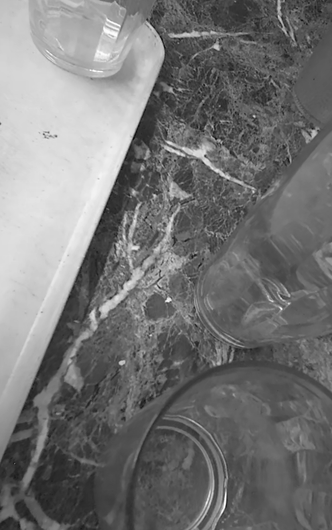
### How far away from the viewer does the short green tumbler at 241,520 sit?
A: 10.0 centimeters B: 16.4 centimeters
B

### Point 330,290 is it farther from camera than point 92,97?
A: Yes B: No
B

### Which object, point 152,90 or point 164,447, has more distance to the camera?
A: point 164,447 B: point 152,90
B

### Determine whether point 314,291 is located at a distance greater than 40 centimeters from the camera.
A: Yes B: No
B

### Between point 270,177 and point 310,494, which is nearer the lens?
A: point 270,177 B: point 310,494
B

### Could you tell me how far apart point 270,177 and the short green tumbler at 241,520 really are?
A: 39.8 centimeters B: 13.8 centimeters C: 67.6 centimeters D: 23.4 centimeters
D

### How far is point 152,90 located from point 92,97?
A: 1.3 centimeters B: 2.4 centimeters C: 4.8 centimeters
C

